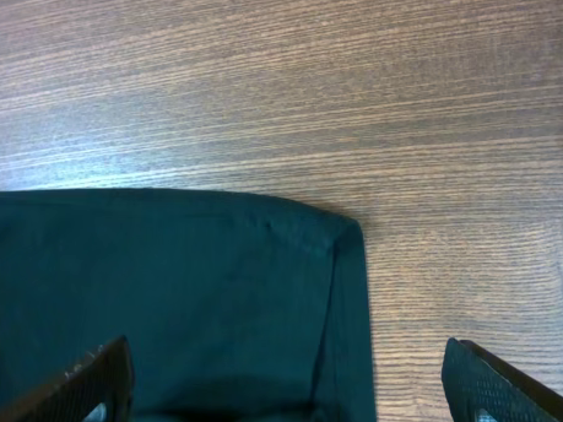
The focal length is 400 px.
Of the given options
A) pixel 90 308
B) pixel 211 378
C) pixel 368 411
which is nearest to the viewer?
pixel 368 411

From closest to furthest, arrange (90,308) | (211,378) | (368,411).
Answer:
(368,411) < (211,378) < (90,308)

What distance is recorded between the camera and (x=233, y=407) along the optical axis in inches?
8.90

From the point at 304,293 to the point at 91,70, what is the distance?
0.204 m

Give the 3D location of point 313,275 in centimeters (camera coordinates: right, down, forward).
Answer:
(1.8, 3.6, 22.3)

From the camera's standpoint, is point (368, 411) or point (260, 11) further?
point (260, 11)

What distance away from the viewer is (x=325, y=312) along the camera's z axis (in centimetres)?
21.9

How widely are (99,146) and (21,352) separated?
0.142 m

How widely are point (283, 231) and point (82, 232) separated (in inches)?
5.22

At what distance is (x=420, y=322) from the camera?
0.681 feet

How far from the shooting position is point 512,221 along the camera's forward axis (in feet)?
0.662

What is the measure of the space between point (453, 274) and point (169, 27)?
0.751 ft

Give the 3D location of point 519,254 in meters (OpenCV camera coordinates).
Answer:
(0.123, 0.023, 0.200)

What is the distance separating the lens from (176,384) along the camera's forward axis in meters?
0.235

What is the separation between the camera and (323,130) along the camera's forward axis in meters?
0.229

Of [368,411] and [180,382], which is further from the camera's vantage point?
[180,382]

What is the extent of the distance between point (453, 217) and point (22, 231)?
271mm

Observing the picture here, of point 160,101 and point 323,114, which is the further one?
point 160,101

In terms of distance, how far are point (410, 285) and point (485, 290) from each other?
38 mm

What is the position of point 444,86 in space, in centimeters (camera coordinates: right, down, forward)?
(9.1, -6.9, 21.6)

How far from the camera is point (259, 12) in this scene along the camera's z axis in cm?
24.6

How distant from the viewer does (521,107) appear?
20.6 centimetres

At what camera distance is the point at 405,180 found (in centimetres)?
21.6
